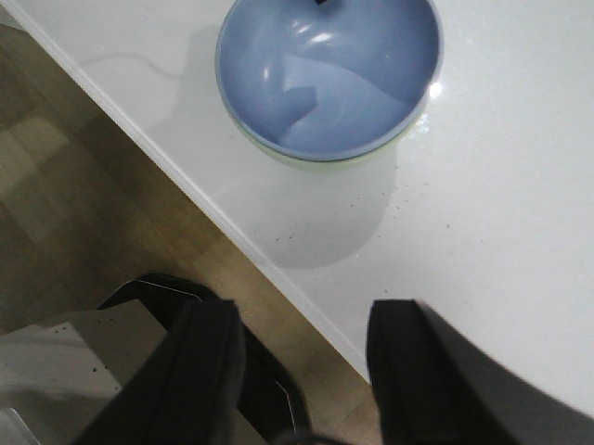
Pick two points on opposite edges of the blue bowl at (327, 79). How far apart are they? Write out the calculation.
Actual span ≈ 12.6 cm
Edge pixels: (217, 80), (431, 80)
Span in pixels = 431 − 217 = 214 px
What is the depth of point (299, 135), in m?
0.32
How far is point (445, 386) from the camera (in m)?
0.08
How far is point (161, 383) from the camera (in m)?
0.08
